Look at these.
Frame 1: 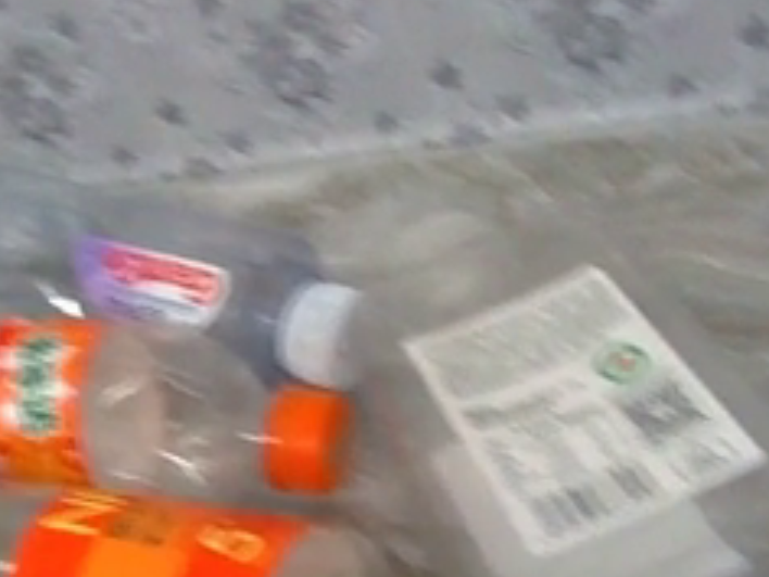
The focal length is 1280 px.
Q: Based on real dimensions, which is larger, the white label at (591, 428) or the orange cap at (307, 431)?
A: white label
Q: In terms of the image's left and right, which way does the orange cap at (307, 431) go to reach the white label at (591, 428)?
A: right
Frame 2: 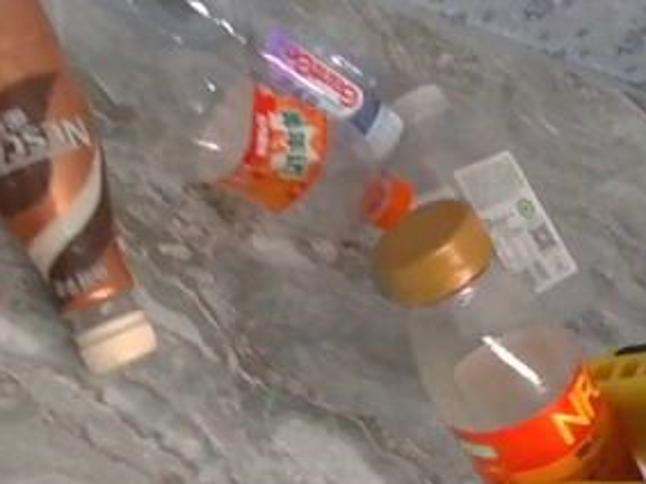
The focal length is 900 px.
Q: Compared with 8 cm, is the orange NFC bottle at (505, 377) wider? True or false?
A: false
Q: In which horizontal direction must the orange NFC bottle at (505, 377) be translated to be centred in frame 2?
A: left
